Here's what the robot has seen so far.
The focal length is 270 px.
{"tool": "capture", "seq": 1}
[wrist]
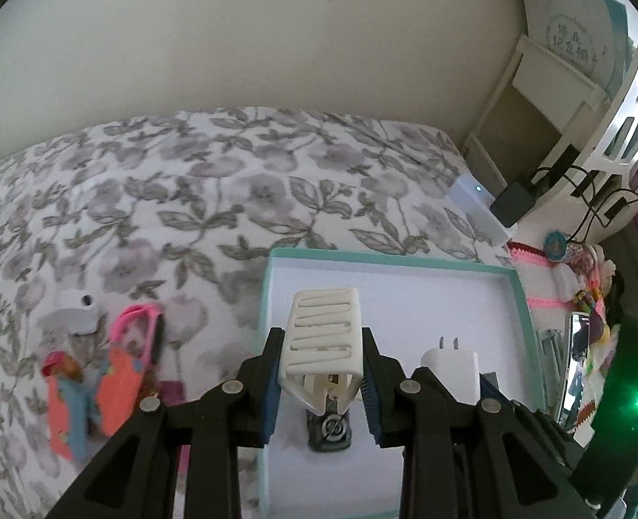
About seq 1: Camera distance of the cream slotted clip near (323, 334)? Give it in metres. Roughly 0.109 meters from the viewpoint.
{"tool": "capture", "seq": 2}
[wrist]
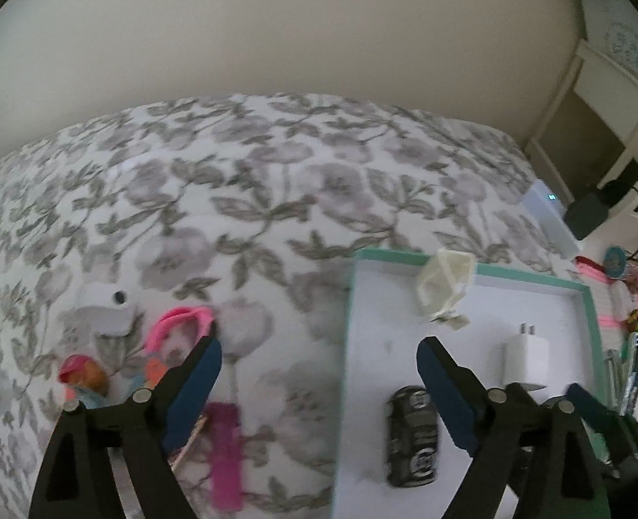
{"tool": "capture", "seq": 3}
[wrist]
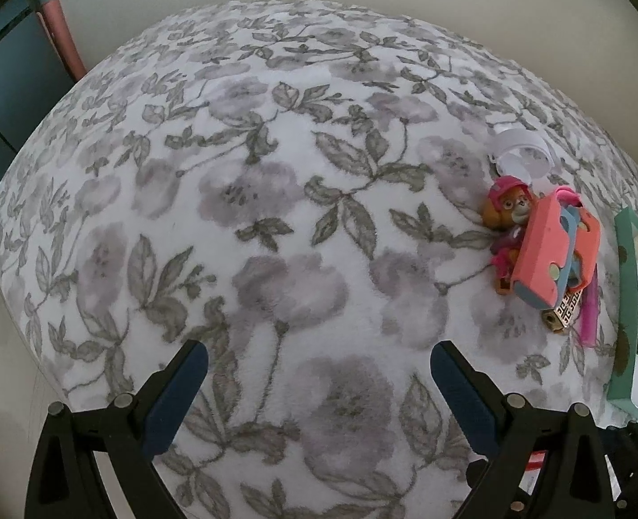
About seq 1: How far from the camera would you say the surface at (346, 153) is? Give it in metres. Roughly 0.367 meters from the viewpoint.
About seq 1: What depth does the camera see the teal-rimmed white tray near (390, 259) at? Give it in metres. Its depth is about 0.258 meters.
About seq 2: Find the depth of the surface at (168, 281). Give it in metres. Close to 0.204 meters.
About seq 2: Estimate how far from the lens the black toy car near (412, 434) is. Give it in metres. About 0.136 meters from the camera.
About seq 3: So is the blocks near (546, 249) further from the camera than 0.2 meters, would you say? nope
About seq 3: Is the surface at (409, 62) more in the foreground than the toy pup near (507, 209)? nope
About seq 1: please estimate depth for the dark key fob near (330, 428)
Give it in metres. 0.169 meters or so.
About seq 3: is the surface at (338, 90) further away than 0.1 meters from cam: yep
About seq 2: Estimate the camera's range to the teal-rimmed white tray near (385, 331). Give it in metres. Estimated at 0.196 meters.
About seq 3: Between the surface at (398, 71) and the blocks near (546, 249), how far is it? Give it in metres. It's about 0.247 meters.
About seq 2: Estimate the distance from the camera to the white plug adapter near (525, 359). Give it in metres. It's about 0.162 meters away.
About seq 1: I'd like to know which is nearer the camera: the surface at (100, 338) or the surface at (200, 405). I'd say the surface at (200, 405).
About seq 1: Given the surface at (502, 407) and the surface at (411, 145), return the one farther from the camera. The surface at (411, 145).
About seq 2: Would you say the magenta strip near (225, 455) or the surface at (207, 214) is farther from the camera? Probably the surface at (207, 214).
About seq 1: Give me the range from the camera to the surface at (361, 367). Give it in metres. Its depth is about 0.097 meters.
